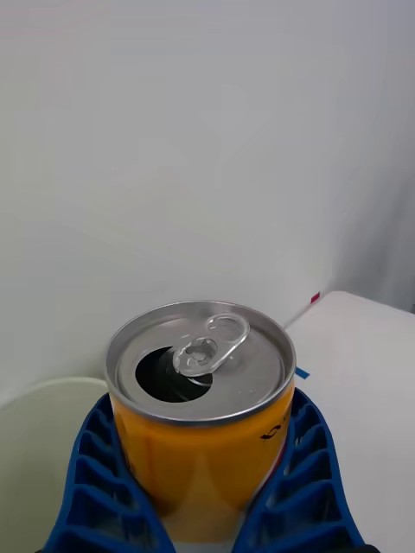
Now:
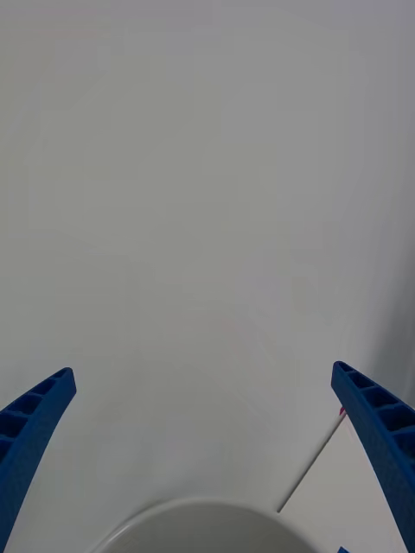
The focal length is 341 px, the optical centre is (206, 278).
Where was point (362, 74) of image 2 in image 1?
[307, 50]
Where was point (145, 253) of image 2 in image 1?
[168, 165]
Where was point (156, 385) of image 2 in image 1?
[175, 236]
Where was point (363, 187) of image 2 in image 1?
[316, 128]
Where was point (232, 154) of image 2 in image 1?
[212, 112]
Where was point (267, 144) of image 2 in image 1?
[235, 105]
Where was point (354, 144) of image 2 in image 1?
[305, 98]
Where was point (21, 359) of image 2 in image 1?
[118, 207]
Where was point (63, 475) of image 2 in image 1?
[134, 269]
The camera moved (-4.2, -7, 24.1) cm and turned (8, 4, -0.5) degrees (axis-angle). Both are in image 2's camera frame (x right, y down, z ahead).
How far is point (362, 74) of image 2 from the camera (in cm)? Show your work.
In image 1: (307, 50)
Lens distortion: small
With the camera's turn undone = (307, 50) rotated by (-8, -4, 0.5) degrees = (277, 117)
Parallax in x = 277 − 362 = -85 px
Pixels from centre = 277 − 206 = 71 px
Depth = (focal length × move right − pixels from centre × move ahead) / parallax = (341 × (-4.2) − 71 × 24.1) / (-85) = (-1432.2 − 1711.1) / (-85) = -3143.3 / (-85) = 37.0 cm
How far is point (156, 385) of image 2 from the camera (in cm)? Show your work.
In image 1: (175, 236)
Lens distortion: small
With the camera's turn undone = (175, 236) rotated by (-8, -4, 0.5) degrees = (151, 283)
Parallax in y = 283 − 385 = -102 px
Pixels from centre = 283 − 278 = 5 px
Depth = (focal length × move down − pixels from centre × move ahead) / parallax = (341 × (-7) − 5 × 24.1) / (-102) = (-2387 − 120.5) / (-102) = -2507.5 / (-102) = 24.6 cm
